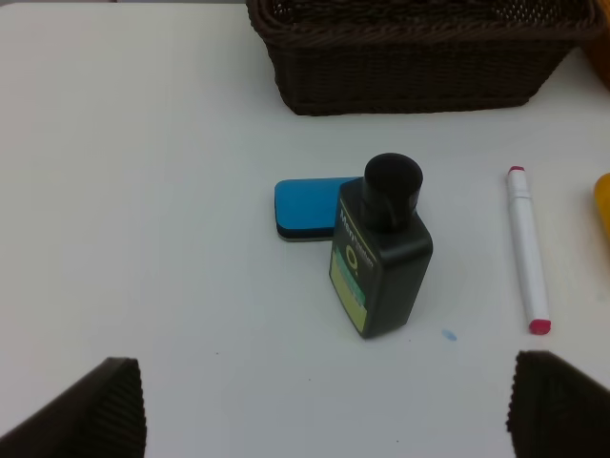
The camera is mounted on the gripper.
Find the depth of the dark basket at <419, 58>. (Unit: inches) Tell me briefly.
The dark basket at <419, 58> is at a depth of 18.4 inches.
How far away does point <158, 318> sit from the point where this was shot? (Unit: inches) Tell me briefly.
Seen from the camera, point <158, 318> lies at a depth of 15.8 inches.
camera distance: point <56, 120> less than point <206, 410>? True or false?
False.
